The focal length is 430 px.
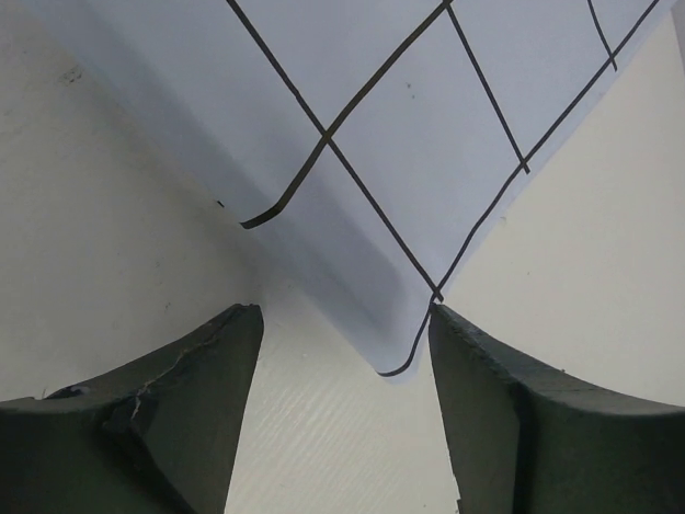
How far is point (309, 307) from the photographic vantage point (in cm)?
16.6

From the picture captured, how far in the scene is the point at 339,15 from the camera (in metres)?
0.146

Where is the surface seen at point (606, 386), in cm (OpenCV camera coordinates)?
(19.1, 9.4, 30.8)

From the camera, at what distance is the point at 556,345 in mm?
262

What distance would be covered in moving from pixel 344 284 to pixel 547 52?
0.503 feet

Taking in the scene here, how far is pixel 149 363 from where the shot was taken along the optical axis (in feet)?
0.298

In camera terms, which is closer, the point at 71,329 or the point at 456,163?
the point at 71,329

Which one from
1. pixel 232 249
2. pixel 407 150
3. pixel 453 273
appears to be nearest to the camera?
pixel 232 249

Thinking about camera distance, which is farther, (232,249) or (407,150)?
(407,150)

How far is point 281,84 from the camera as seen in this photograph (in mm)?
142

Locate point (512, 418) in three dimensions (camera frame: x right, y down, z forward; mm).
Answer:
(27, 25, 67)

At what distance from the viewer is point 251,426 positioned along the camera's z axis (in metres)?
0.164

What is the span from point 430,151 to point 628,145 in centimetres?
16.5

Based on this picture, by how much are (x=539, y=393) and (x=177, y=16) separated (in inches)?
5.31

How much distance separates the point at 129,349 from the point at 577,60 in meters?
0.240

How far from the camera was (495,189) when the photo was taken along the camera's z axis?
0.665 feet

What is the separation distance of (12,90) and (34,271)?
0.048 m

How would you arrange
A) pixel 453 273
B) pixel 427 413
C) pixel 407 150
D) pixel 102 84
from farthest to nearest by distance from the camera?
pixel 427 413
pixel 453 273
pixel 407 150
pixel 102 84

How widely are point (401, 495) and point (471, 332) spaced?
0.469 feet

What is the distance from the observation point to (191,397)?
8.0 centimetres

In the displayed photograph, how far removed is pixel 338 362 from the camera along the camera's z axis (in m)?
0.179

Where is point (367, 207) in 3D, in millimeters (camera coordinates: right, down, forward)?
(9, -18, 161)

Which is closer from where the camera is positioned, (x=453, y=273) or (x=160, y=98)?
(x=160, y=98)
